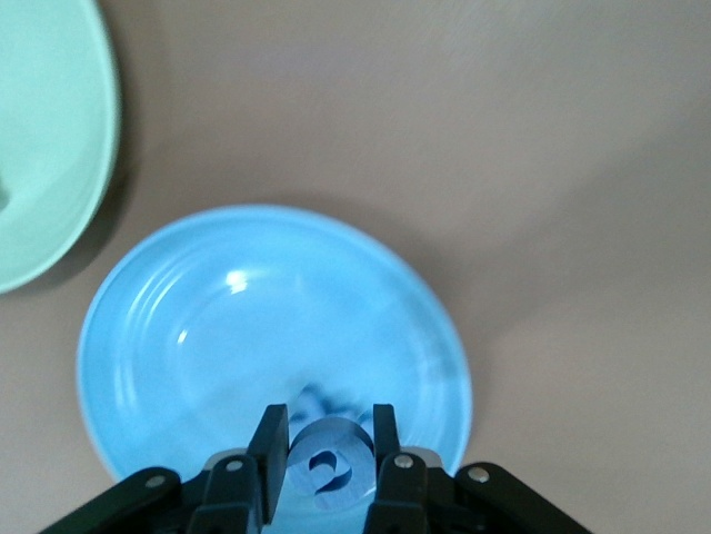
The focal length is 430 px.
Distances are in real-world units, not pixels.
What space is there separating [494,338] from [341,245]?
0.301 ft

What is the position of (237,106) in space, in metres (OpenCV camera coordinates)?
(-0.059, -0.079, 0.208)

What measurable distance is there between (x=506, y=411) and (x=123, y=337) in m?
0.21

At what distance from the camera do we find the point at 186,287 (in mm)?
228

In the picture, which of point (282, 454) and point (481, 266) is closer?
point (282, 454)

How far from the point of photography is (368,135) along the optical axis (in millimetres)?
204

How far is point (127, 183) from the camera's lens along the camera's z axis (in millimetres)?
225

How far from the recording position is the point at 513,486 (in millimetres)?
103

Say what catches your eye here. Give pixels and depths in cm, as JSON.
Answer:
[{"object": "round blue letter", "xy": [327, 465], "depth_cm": 15.5}]

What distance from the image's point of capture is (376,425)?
14.2 cm

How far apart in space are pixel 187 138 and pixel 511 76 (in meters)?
0.16

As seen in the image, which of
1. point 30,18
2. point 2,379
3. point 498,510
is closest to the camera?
point 498,510

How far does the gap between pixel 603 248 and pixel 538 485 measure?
13.8 cm

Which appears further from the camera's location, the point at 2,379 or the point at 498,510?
the point at 2,379

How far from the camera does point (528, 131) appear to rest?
19.6 cm

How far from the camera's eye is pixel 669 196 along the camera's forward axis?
7.76 inches

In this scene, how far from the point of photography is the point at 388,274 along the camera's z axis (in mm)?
215

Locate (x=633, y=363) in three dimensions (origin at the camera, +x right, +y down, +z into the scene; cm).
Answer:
(14.0, 4.8, 21.6)
